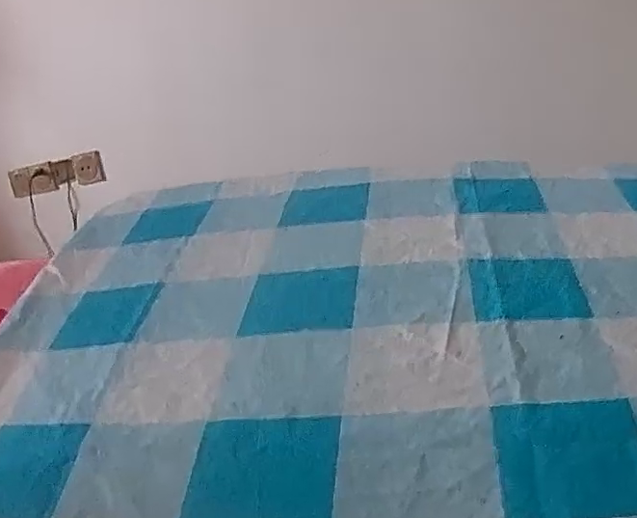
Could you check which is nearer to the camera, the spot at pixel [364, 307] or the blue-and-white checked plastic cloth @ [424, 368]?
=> the blue-and-white checked plastic cloth @ [424, 368]
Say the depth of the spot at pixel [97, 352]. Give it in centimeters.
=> 28.9 centimeters
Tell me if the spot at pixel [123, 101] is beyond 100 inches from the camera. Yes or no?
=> no
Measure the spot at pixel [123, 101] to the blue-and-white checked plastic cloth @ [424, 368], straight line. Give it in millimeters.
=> 1444 millimeters
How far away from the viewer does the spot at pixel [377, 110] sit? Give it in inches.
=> 55.0 inches
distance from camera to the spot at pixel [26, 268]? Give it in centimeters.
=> 65.2 centimeters
